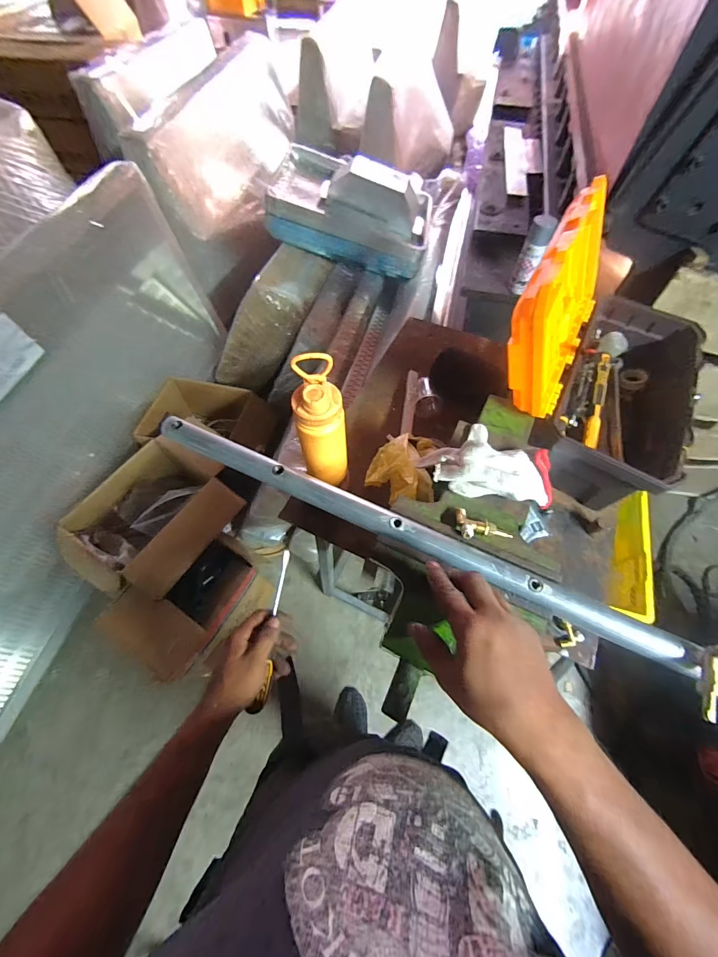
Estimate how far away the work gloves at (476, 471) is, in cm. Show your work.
Edges: (419, 460), (550, 503)
True size: about 19.8 cm
Apparent size = sqrt((550 - 419)^2 + (503 - 460)^2) = 138 px
Focal length: about 360 px
Depth = focal length * true size / apparent size = 360 * 19.8 / 138 = 51.7 cm
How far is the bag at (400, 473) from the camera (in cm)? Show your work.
Edges: (364, 480), (432, 480)
True size: about 12.8 cm
Apparent size = 432 - 364 = 68 px
Depth = focal length * true size / apparent size = 360 * 12.8 / 68 = 67.8 cm
